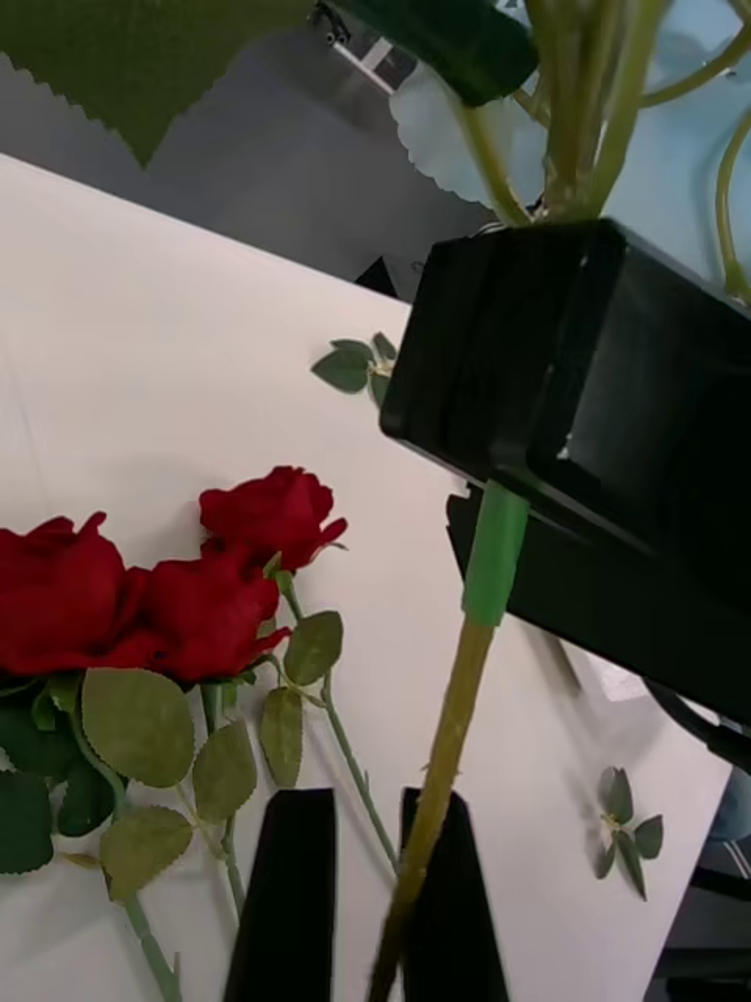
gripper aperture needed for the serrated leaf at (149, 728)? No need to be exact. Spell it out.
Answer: forty-nine millimetres
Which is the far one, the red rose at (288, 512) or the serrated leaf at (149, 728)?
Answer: the red rose
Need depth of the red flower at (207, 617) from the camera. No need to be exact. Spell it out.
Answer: two hundred eighty-nine millimetres
